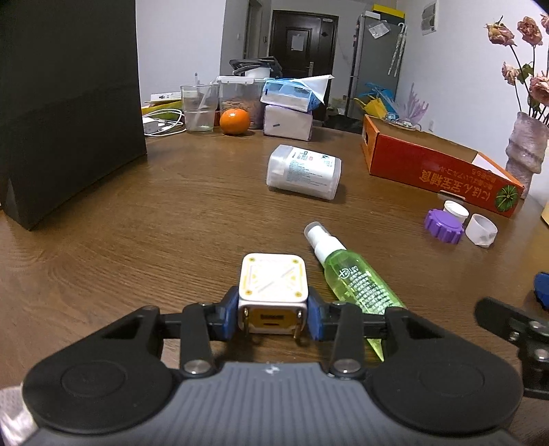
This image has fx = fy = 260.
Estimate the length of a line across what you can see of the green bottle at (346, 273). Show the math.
Real size ≈ 3.0 cm
Endpoints: (331, 288), (363, 259)
Size in the image = √((363 - 331)² + (288 - 259)²) = 43 px
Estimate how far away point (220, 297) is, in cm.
17.2
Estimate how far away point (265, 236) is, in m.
0.23
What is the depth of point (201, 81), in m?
2.37
